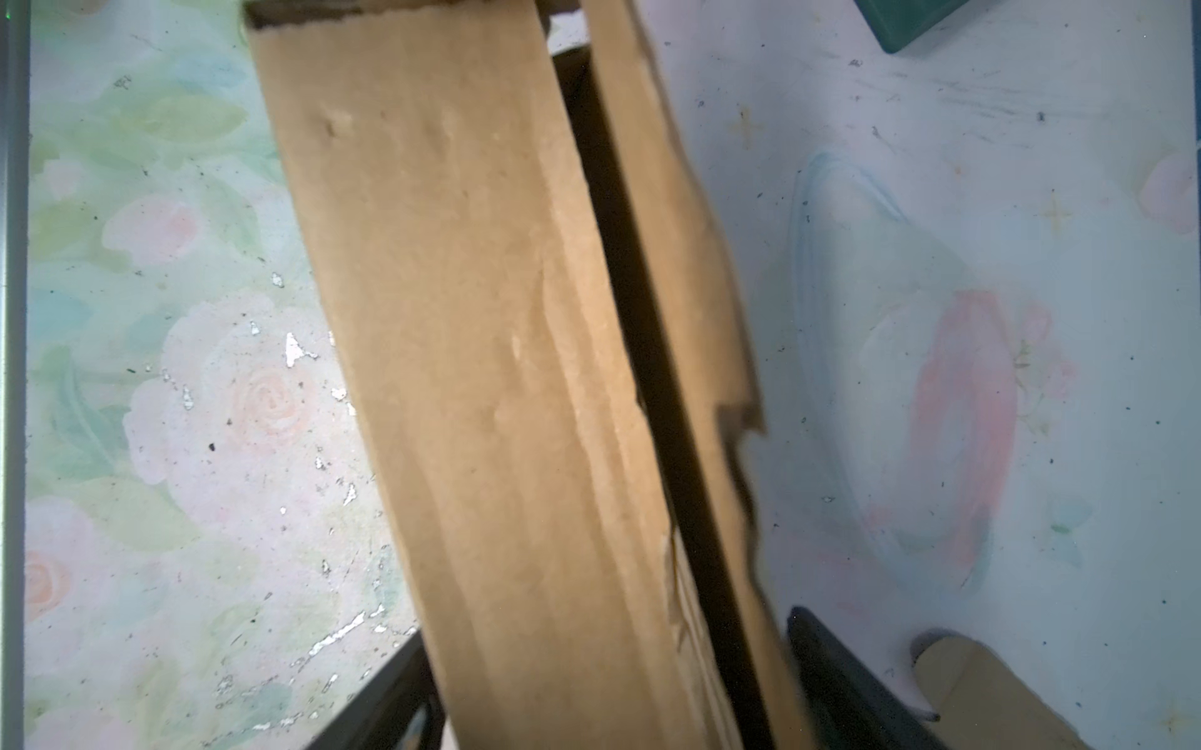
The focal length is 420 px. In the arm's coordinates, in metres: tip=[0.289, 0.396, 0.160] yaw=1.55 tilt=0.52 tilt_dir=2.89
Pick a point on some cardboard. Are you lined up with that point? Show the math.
Cardboard: at (490, 350)
Going straight down, the gripper lands at: (572, 496)
Error right in the image ≈ -0.023 m
Error up in the image ≈ 0.057 m
Image right, in the arm's axes = (cos(yaw), sin(yaw)) = (cos(1.55), sin(1.55)) = (0.021, 1.000)
Image up, in the arm's axes = (-sin(yaw), cos(yaw)) = (-1.000, 0.021)
Move = error right · image right + error up · image up = -0.023 · (0.021, 1.000) + 0.057 · (-1.000, 0.021) = (-0.057, -0.022) m
Target = tip + move = (0.289, 0.396) + (-0.057, -0.022) = (0.232, 0.374) m
Distance to move = √((-0.057)² + (-0.022)²) = 0.061 m
Lined up (within 0.02 m)? 0.061 ≥ 0.02, so no
